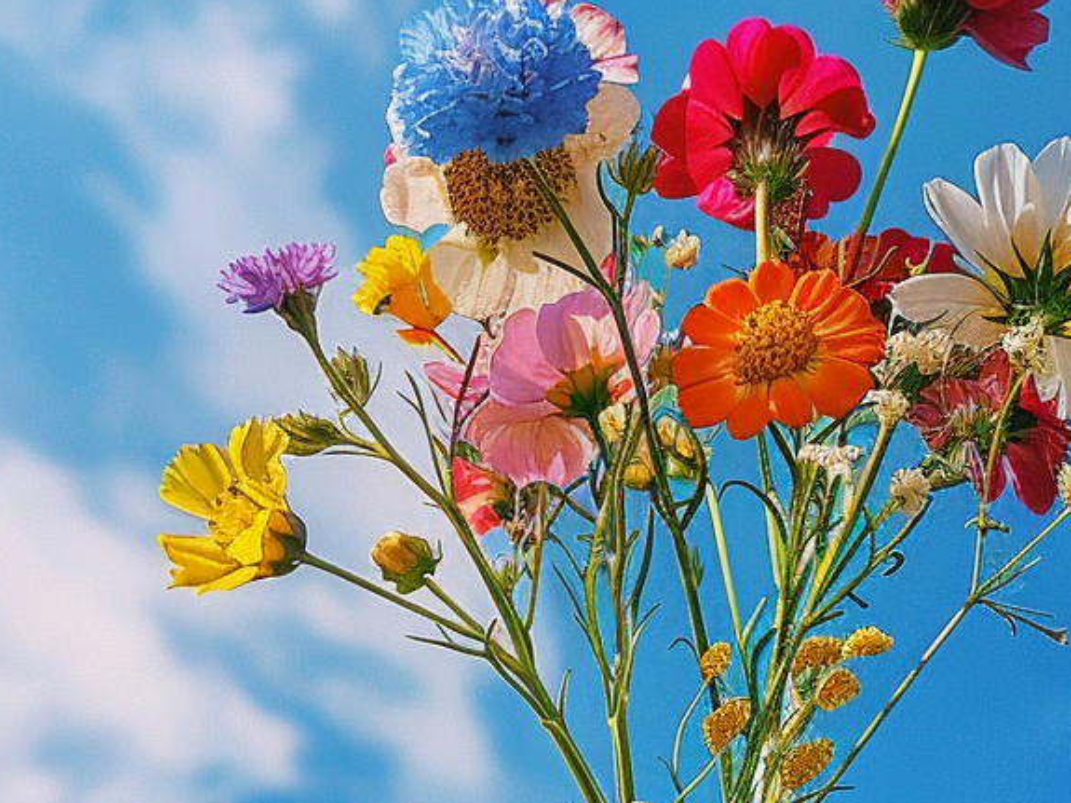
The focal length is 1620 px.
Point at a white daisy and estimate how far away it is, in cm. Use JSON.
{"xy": [1047, 265], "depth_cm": 20.5}
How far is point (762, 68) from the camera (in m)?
0.20
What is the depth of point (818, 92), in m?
0.20
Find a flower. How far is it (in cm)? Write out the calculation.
Location: (520, 189)
Endpoints: (438, 285), (628, 54)
Apparent size = sqrt((628 - 438)**2 + (285 - 54)**2) = 299 px
Actual size ~ 3.5 cm
Depth = focal length * actual size / apparent size = 1620 * 3.5 / 299 = 19.0 cm
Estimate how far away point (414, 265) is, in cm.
20.5
